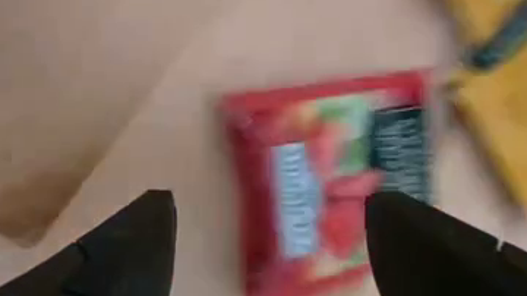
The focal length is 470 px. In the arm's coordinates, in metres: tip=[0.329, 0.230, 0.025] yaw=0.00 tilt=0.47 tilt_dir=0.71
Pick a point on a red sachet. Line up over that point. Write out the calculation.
Red sachet: pixel (331, 189)
Where the gripper would land: (233, 182)
Error right in the image ≈ 0.028 m
Error up in the image ≈ -0.003 m
Image right, in the arm's axes = (cos(yaw), sin(yaw)) = (cos(0.00), sin(0.00)) = (1.000, 0.000)
Image up, in the arm's axes = (-sin(yaw), cos(yaw)) = (0.000, 1.000)
Move = error right * image right + error up * image up = 0.028 * (1.000, 0.000) + (-0.003) * (0.000, 1.000) = (0.028, -0.003) m
Target = tip + move = (0.329, 0.230) + (0.028, -0.003) = (0.357, 0.227) m
Length of the move = sqrt(0.028^2 + (-0.003)^2) = 0.028 m
Lined up before the move (within 0.02 m)? 0.028 >= 0.02, so no
